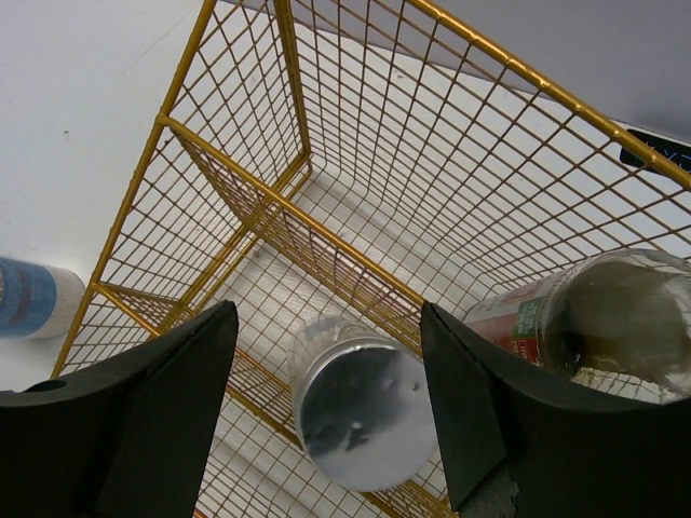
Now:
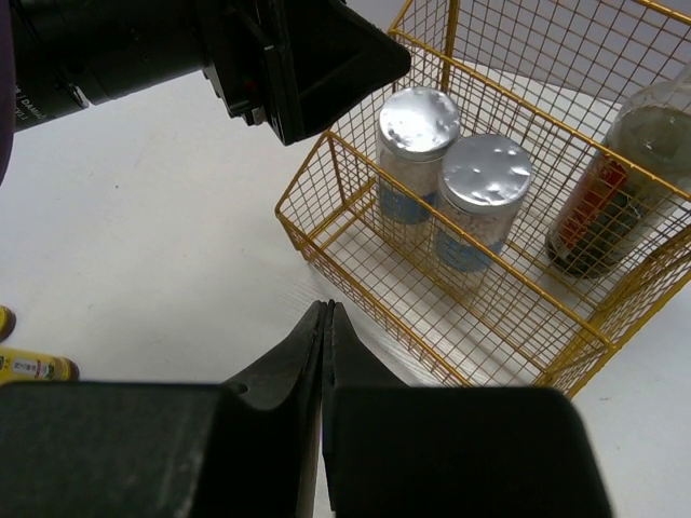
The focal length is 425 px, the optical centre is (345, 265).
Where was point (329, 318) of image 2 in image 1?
on the gripper
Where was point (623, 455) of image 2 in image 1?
out of view
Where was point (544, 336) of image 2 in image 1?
hidden
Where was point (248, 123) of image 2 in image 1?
moved
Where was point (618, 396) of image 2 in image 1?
hidden
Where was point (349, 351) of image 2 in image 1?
on the gripper
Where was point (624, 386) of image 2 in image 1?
hidden
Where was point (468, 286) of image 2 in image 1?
hidden
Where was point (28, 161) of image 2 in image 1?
out of view
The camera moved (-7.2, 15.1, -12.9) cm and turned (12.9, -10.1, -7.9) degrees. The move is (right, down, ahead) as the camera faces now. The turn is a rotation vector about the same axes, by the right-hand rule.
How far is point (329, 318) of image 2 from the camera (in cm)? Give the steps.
In image 1: it moves with the camera, so can't triangulate
Depth: about 12.9 cm
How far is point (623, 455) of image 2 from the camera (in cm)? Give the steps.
In image 1: out of view, so can't triangulate
Depth: about 35.8 cm
